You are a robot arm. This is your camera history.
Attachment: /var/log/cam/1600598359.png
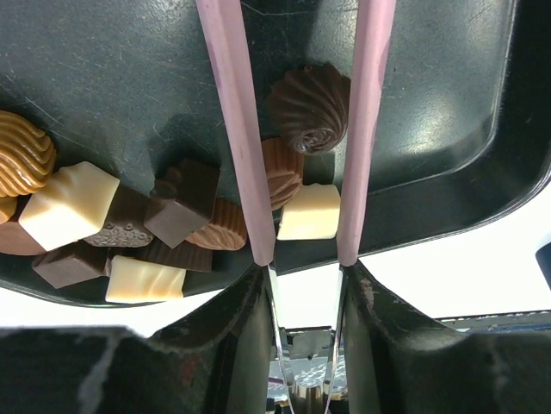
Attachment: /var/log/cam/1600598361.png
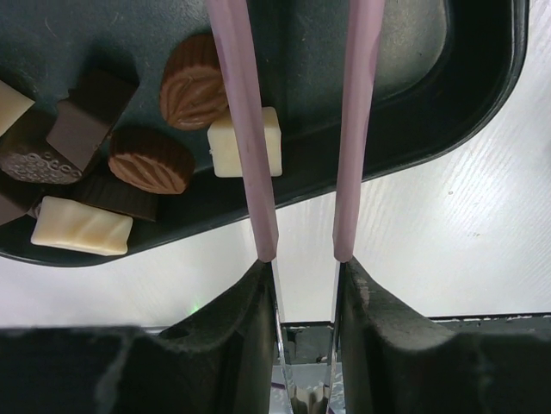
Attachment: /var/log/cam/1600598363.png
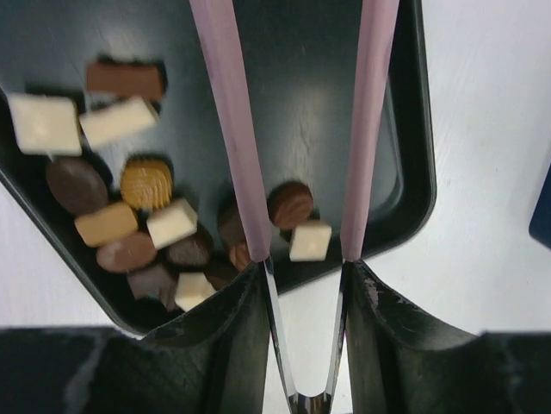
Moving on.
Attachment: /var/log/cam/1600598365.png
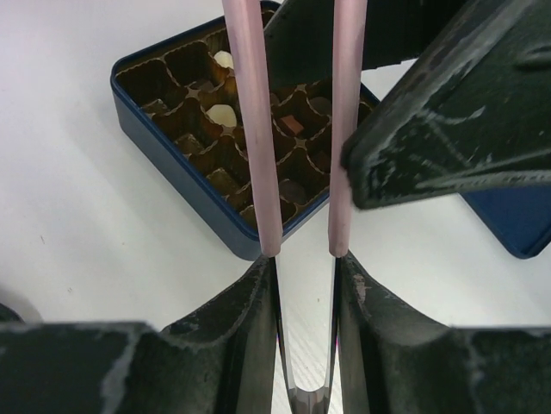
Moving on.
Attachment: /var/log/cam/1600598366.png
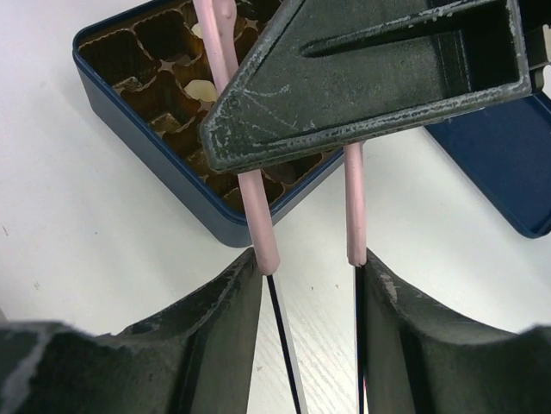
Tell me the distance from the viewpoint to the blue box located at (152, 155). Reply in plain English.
Close to 26.9 cm.

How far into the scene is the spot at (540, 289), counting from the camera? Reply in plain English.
33.2 cm from the camera.

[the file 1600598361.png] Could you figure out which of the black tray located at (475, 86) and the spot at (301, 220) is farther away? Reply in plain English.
The spot at (301, 220) is more distant.

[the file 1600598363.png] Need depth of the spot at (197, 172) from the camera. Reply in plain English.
Roughly 24.4 cm.

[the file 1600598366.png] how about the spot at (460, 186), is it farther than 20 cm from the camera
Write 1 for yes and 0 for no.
1

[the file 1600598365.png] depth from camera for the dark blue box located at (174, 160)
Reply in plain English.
Maybe 27.9 cm.

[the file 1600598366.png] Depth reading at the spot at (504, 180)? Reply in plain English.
Somewhere near 37.1 cm.

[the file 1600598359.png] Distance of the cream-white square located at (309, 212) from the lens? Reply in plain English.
That's 15.7 cm.

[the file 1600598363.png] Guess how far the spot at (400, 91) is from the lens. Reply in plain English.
Close to 23.9 cm.

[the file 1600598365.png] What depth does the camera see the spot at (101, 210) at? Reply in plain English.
Depth: 30.4 cm.

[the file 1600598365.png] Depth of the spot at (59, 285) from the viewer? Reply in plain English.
Maybe 27.7 cm.

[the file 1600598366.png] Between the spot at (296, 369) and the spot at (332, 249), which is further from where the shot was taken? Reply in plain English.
The spot at (332, 249) is more distant.

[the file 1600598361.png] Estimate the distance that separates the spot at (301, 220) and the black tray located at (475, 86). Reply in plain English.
Estimated: 11.7 cm.

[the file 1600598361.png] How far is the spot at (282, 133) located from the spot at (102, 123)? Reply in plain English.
6.8 cm or so.

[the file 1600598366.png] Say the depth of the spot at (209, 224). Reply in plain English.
Roughly 28.0 cm from the viewpoint.

